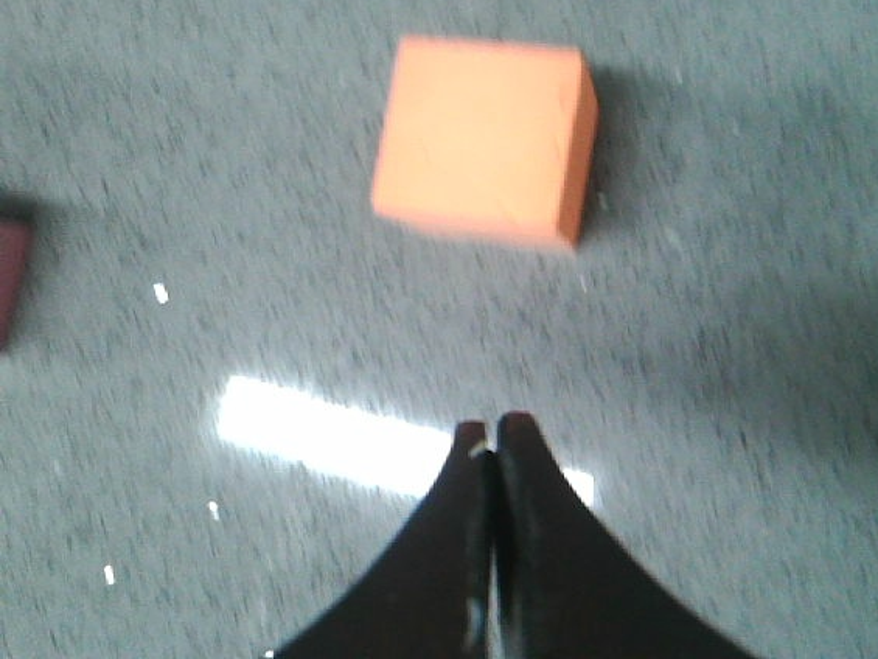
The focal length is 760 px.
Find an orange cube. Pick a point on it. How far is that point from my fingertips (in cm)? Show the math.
Where the fingertips would meet: pixel (507, 476), depth: about 11.7 cm
Orange cube: pixel (485, 142), depth: about 24.1 cm
Forward = object depth - fingertip depth = 24.1 - 11.7 = 12.4 cm
Right of the fingertips: about -0.6 cm
Down from the fingertips: about -7.2 cm
Straight-line distance = sqrt(forward^2 + right^2 + down^2) = sqrt(12.4^2 + (-0.6)^2 + (-7.2)^2) = 14.4 cm
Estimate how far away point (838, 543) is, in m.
0.260
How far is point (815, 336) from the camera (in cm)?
27.0
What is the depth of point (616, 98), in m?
0.293
